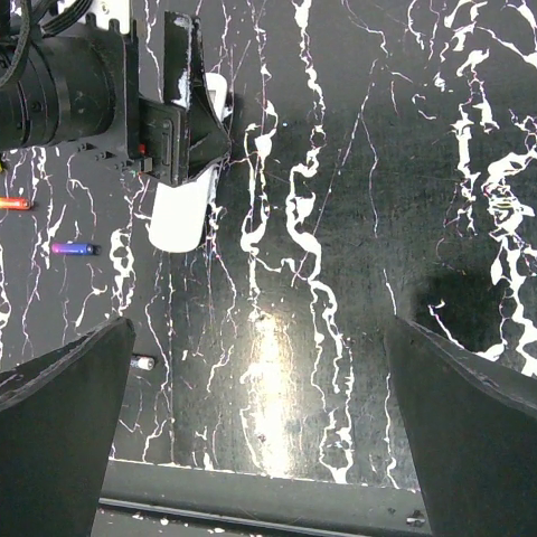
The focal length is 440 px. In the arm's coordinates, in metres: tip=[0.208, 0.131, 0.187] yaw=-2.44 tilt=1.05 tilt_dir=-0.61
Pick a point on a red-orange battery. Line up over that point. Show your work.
Red-orange battery: at (12, 204)
Where the gripper would land: (365, 328)
Offset right in the image ≈ -0.343 m
Offset up in the image ≈ 0.126 m
Image right, in the arm's axes = (cos(yaw), sin(yaw)) = (cos(-2.44), sin(-2.44)) = (-0.764, -0.645)
Image up, in the arm's axes = (-sin(yaw), cos(yaw)) = (0.645, -0.764)
Move = offset right × image right + offset up × image up = -0.343 × (-0.764, -0.645) + 0.126 × (0.645, -0.764) = (0.343, 0.125) m
Target = tip + move = (0.208, 0.131) + (0.343, 0.125) = (0.551, 0.256) m
Length of the move = √(0.343² + 0.125²) = 0.365 m
Lined up before moving (within 0.02 m)? 0.365 ≥ 0.02, so no
